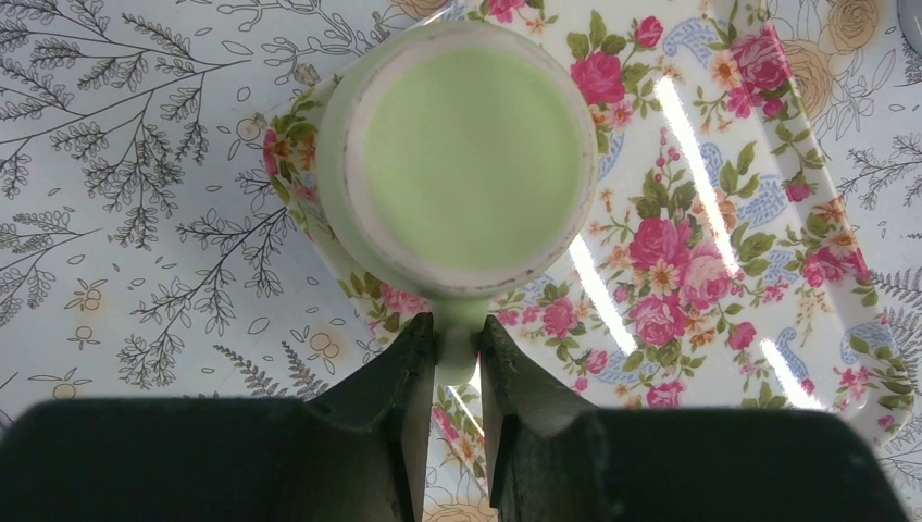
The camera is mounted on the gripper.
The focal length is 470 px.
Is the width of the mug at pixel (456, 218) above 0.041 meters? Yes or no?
yes
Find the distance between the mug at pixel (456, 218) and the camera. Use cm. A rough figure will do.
10 centimeters
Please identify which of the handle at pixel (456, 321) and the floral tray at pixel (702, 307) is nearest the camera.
the handle
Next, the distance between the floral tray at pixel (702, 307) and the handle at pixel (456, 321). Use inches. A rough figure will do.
6 inches
